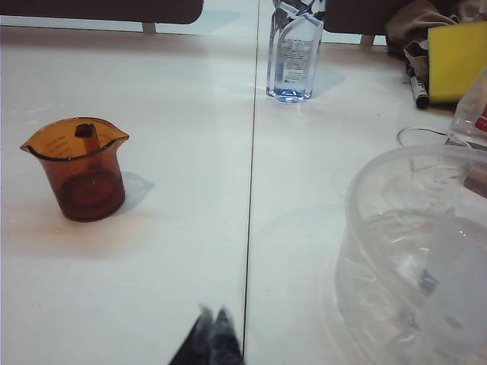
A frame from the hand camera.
[INFO] fingertip-to-marker near (420,94) distance: 16.9 inches
[INFO] the small amber measuring cup near (74,148) forward separation from fingertips along the gripper's axis: 7.0 inches
[INFO] lateral gap from the jaws to the small amber measuring cup near (74,148): left by 5.1 inches
